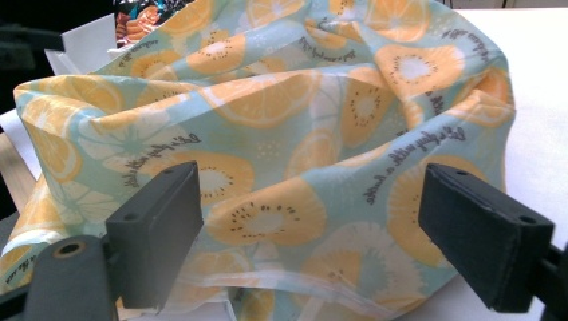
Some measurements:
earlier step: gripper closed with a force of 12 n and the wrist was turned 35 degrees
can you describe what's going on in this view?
a crumpled piece of fabric with a fruit print is draped over something in the middle of the view, hiding most of what's under it. two gripper fingers reach in from the left and right, and a bit of something with a colourful pattern pokes out behind at the top left.
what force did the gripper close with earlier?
12 n
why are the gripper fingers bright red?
they aren't red, the gripper fingers are dark grey or black.
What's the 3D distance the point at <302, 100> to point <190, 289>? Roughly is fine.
Approximately 124 mm.
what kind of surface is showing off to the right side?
it's a plain white surface, like a tabletop.
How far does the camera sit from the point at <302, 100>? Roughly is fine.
Approximately 138 mm.
